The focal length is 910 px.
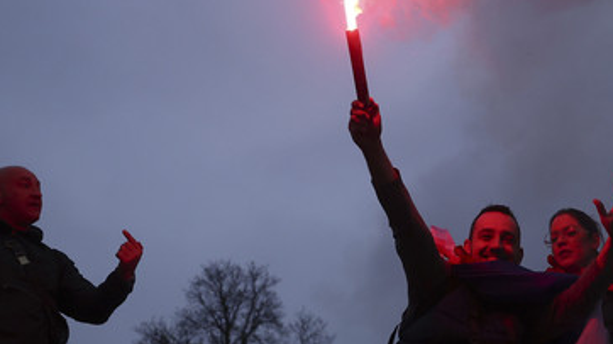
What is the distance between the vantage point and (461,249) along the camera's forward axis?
4526mm

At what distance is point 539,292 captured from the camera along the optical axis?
4039 millimetres

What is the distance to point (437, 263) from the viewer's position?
4.14 metres

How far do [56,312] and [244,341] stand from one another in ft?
80.9

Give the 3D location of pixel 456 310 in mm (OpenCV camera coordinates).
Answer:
(676, 627, 4018)

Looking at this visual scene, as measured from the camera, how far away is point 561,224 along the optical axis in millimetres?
5031

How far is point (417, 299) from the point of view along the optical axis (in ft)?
13.6

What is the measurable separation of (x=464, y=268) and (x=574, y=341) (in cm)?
60

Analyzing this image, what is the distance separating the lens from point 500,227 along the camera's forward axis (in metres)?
4.68

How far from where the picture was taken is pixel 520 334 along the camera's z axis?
13.3 ft

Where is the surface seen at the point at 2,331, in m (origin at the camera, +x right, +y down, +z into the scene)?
(-1.37, 0.73, 4.39)

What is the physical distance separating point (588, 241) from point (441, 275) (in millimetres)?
1277

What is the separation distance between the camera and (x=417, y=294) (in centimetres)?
417

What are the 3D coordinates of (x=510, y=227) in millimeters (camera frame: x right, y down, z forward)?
(1084, 298, 4708)

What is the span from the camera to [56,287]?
4.83 m
